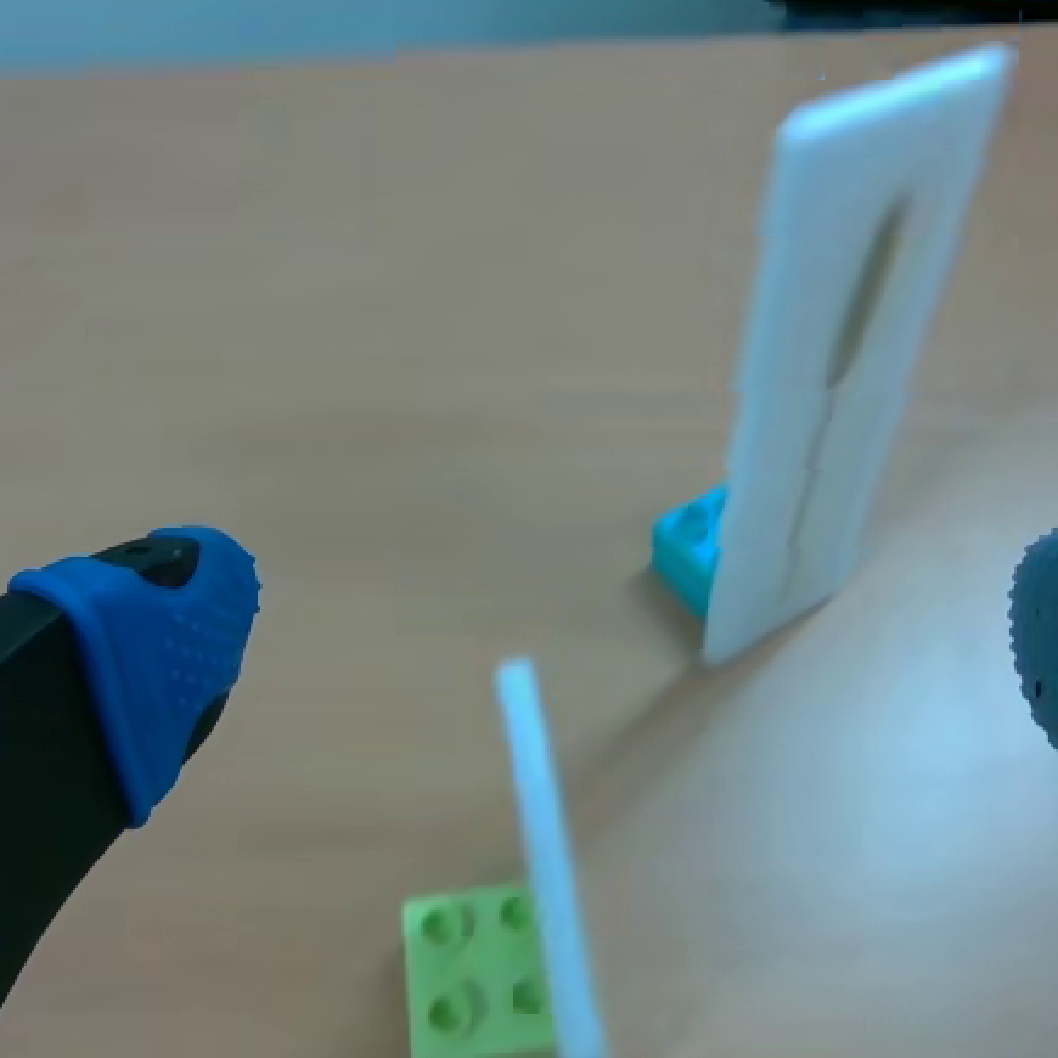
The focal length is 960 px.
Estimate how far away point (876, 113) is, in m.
0.136
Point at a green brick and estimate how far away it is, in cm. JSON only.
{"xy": [468, 986], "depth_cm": 19.9}
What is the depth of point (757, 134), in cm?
42.1
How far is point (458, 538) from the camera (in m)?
0.283
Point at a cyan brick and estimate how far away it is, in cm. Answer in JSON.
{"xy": [691, 546], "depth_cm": 25.2}
